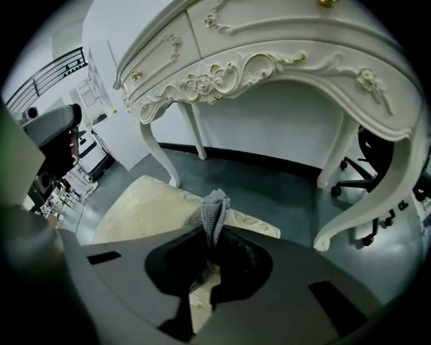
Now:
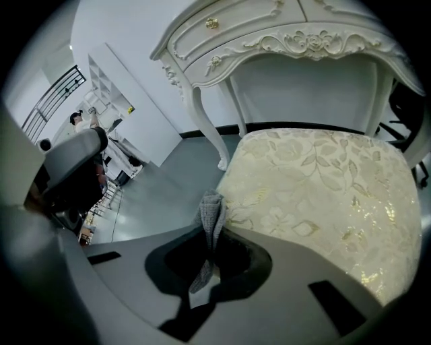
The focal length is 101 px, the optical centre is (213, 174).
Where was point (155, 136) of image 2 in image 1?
[130, 141]
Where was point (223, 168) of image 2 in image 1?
[174, 186]
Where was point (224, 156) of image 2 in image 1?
[173, 176]
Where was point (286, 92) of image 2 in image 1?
[240, 124]
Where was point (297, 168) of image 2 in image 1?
[126, 215]
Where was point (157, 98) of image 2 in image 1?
hidden
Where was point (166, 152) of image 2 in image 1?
[138, 158]
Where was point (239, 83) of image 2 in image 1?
[200, 110]
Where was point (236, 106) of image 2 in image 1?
[194, 131]
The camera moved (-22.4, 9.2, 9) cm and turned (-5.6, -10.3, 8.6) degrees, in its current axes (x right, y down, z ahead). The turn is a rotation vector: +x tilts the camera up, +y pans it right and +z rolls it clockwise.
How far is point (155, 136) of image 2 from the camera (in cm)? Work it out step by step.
In image 1: (130, 141)
Lens distortion: too large to triangulate
Depth by eye ≈ 121.1 cm
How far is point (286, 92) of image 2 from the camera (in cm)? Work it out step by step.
In image 1: (240, 124)
Lens distortion: too large to triangulate
Depth by eye ≈ 43.5 cm
